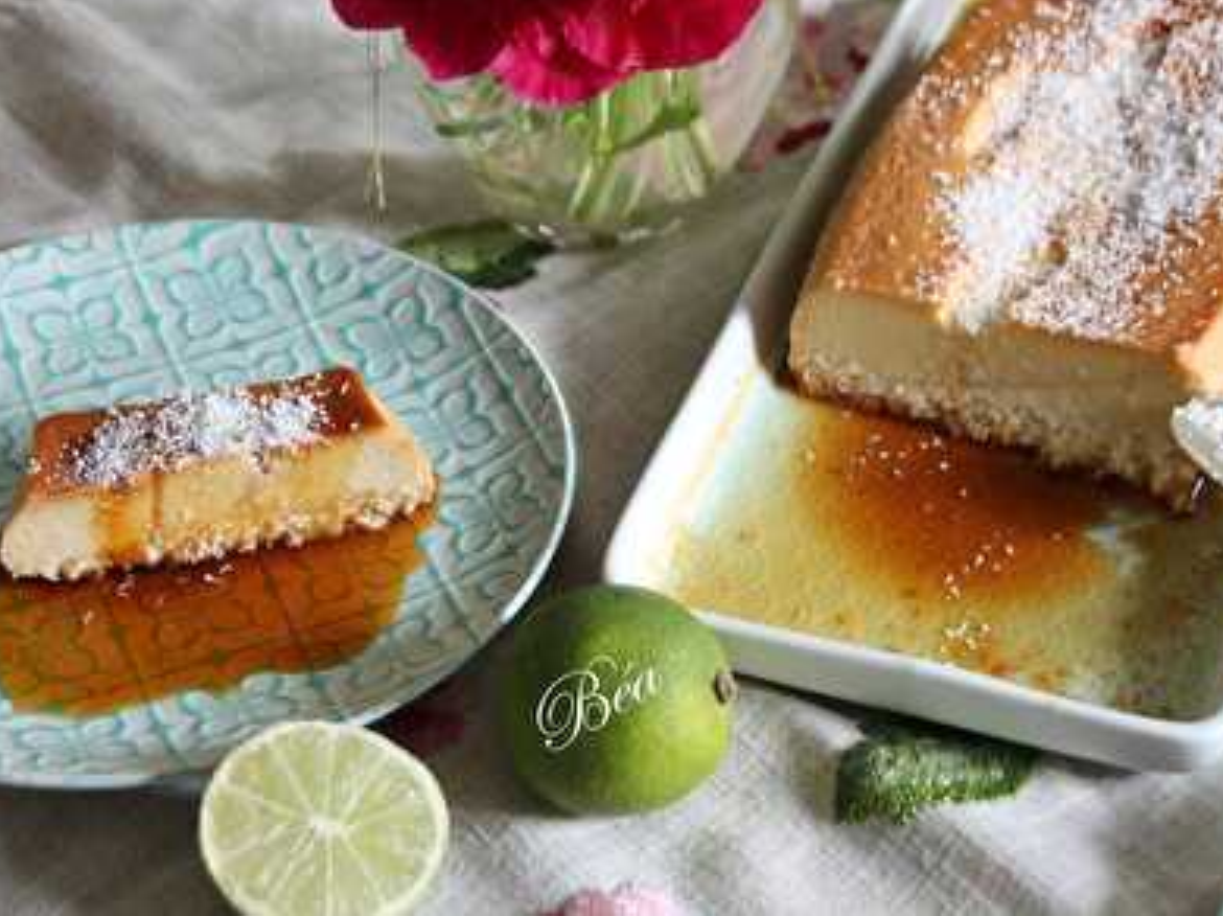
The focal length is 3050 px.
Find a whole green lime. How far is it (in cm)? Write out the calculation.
Position in the image: (616, 701)
Edges: (500, 694), (732, 710)
Size in pixels = sqrt((732 - 500)^2 + (710 - 694)^2) = 233 px
Real size ≈ 5.2 cm
Depth = focal length * real size / size in pixels = 3050 * 5.2 / 233 = 68.1 cm
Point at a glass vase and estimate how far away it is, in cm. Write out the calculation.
Position in the image: (622, 130)
Edges: (481, 192), (791, 51)
Size in pixels = sqrt((791 - 481)^2 + (192 - 51)^2) = 341 px
Real size ≈ 9.3 cm
Depth = focal length * real size / size in pixels = 3050 * 9.3 / 341 = 83.2 cm
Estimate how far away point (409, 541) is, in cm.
74.8
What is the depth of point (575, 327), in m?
0.836
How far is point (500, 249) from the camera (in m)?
0.863
